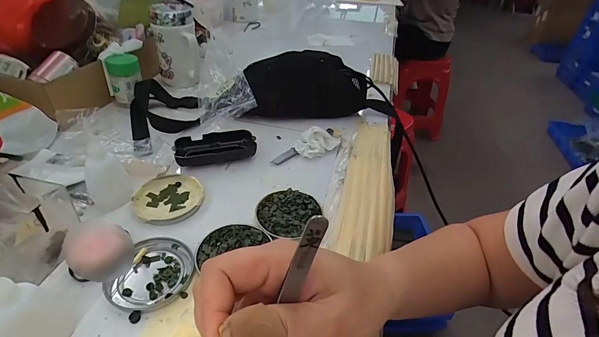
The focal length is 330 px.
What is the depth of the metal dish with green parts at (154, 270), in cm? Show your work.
Endpoints: (103, 283), (190, 283)
Physical size: about 8.5 cm
Size in pixels = 190 - 103 = 87 px
Depth = focal length * physical size / size in pixels = 330 * 8.5 / 87 = 32.2 cm
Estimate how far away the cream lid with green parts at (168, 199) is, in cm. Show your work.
Endpoints: (131, 206), (204, 191)
Physical size: about 9.0 cm
Size in pixels = sqrt((204 - 131)^2 + (206 - 191)^2) = 75 px
Depth = focal length * physical size / size in pixels = 330 * 9.0 / 75 = 39.6 cm
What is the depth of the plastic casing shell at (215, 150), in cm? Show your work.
Endpoints: (173, 154), (256, 143)
Physical size: about 12.0 cm
Size in pixels = sqrt((256 - 173)^2 + (154 - 143)^2) = 84 px
Depth = focal length * physical size / size in pixels = 330 * 12.0 / 84 = 47.1 cm
